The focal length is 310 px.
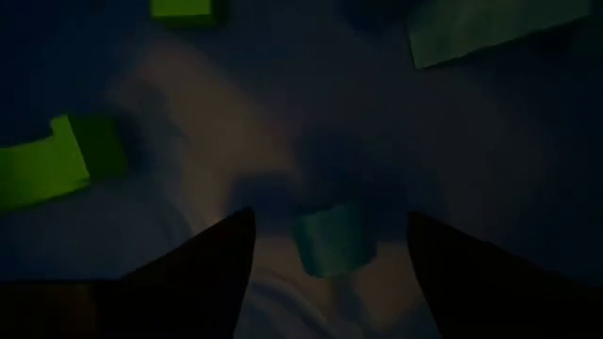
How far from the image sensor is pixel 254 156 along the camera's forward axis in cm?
14.6

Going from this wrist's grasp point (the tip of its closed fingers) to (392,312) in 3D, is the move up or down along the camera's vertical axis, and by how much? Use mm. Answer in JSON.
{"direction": "down", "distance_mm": 50}

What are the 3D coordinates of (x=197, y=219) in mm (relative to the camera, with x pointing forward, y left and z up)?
(149, 52, -24)

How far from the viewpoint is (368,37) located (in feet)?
0.466

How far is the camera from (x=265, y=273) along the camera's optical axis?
14.8 centimetres

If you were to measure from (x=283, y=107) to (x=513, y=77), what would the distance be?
0.108 metres

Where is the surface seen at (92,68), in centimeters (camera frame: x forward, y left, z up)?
(14.8, 10.3, 5.0)

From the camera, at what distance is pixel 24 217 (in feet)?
0.513

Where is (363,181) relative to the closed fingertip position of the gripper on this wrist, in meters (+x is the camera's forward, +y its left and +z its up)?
(0.035, -0.018, 0.013)

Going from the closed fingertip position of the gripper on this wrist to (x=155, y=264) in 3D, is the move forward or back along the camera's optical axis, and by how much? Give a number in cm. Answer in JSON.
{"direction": "back", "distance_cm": 4.2}

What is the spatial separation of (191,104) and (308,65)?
5.9 centimetres

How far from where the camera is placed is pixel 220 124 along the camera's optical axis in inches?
5.74

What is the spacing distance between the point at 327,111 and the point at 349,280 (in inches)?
3.20

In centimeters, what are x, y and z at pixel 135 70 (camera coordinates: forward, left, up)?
(14.7, 8.1, 4.9)

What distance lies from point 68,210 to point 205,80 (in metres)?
0.097

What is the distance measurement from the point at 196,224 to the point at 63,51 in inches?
4.24

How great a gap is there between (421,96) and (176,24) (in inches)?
4.71

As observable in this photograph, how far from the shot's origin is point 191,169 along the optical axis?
0.148 metres

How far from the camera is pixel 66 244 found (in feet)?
0.507

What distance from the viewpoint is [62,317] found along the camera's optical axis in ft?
0.117

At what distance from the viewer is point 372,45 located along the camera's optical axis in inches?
5.59

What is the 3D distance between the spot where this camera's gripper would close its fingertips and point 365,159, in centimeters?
4.6
